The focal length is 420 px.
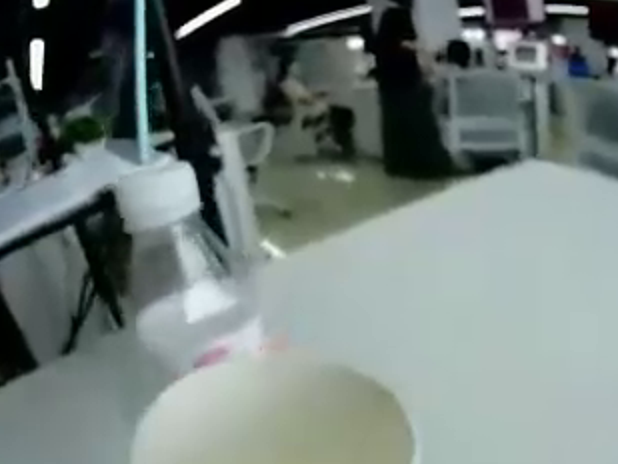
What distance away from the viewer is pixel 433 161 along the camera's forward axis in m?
3.295

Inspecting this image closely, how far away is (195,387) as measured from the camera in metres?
0.104

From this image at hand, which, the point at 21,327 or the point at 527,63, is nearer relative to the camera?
the point at 21,327

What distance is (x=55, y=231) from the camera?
334mm

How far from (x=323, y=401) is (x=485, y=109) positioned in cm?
279.7

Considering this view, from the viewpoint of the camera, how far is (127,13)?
0.344 meters

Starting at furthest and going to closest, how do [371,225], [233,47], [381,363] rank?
[233,47] → [371,225] → [381,363]

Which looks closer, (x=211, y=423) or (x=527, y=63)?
(x=211, y=423)

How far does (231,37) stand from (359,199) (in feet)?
9.038

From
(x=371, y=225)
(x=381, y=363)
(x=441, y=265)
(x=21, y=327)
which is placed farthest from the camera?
(x=21, y=327)

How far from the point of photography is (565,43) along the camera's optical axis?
8.574ft

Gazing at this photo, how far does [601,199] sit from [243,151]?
2.165 meters

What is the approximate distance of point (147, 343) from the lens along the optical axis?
164 millimetres

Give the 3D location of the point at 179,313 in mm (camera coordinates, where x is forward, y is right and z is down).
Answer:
(155, -50, 30)

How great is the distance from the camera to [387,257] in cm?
45.9

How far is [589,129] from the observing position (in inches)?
67.38

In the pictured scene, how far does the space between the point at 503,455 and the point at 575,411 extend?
6.6 centimetres

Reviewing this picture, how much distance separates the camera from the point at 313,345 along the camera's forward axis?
12.98 inches

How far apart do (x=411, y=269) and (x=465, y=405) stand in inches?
7.63

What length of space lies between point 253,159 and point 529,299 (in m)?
2.336

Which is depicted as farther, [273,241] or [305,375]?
[273,241]

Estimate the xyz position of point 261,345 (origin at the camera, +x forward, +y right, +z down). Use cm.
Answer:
(17.7, -2.1, 4.8)

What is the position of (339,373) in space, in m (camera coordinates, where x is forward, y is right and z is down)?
(0.108, 0.008, 0.037)
